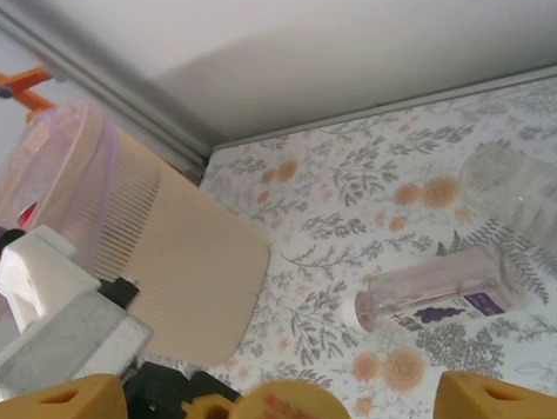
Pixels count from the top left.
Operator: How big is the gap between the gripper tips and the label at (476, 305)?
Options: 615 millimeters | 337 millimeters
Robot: 337 millimeters
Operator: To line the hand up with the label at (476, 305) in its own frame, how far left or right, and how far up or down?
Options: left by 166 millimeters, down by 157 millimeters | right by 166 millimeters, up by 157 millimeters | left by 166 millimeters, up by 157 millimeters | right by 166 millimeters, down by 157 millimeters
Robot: right by 166 millimeters, down by 157 millimeters
